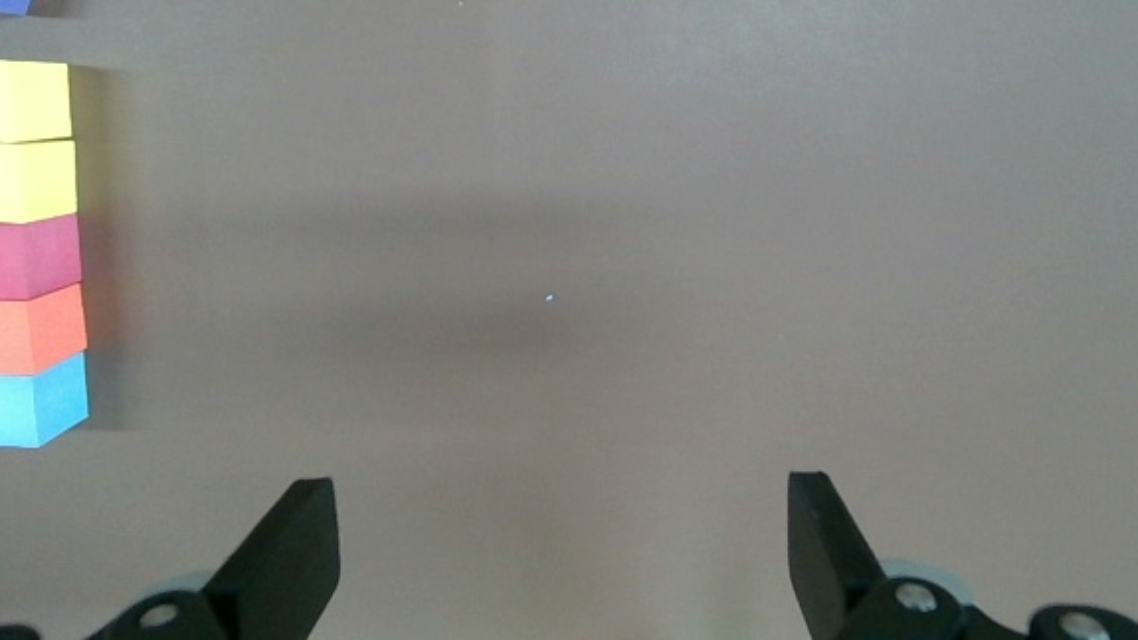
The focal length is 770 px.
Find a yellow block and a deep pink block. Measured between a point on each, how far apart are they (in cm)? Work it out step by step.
Yellow block: pixel (22, 96), depth ≈ 57.4 cm
Deep pink block: pixel (30, 260), depth ≈ 58.8 cm
Difference in the image plane ≈ 12.6 cm
Depth difference = 58.8 - 57.4 = 1.4 cm
Straight-line distance = sqrt(difference in the image plane^2 + depth difference^2) = sqrt(12.6^2 + 1.4^2) = 12.7 cm
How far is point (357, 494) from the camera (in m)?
0.672
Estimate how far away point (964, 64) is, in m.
0.603
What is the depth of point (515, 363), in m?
0.650
